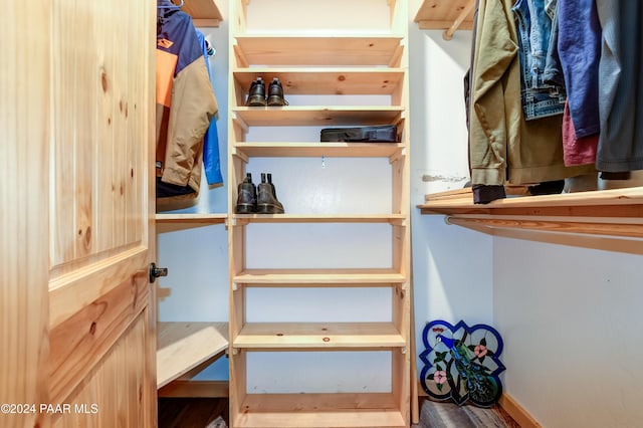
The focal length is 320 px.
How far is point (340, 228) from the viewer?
1784 millimetres

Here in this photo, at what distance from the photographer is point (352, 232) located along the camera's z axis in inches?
70.2

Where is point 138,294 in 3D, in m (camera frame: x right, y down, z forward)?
(-0.44, 0.20, 0.78)

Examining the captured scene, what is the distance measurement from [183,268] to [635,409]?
6.33ft

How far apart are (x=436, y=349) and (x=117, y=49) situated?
1.86 meters

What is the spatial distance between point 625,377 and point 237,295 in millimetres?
1503

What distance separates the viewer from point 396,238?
1.70 m

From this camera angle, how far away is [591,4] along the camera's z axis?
2.38 ft

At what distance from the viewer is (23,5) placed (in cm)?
39

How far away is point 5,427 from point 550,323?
168 cm

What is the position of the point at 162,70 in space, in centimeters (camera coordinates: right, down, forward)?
(-65, -58, 132)

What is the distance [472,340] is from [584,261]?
2.60 ft

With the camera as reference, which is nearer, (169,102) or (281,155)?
(169,102)

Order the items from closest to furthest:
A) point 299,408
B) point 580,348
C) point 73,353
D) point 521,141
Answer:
point 73,353
point 521,141
point 580,348
point 299,408

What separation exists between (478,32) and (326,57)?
2.78 ft

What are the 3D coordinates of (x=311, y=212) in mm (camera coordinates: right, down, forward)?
(-52, -8, 1777)

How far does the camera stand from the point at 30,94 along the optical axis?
15.9 inches

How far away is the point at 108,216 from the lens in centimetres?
64

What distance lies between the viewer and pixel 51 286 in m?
0.45

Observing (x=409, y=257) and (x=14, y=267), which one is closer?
(x=14, y=267)

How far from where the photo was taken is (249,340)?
1500mm

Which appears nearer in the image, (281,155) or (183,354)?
(183,354)

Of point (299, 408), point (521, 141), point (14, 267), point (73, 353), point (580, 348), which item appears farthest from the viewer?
point (299, 408)
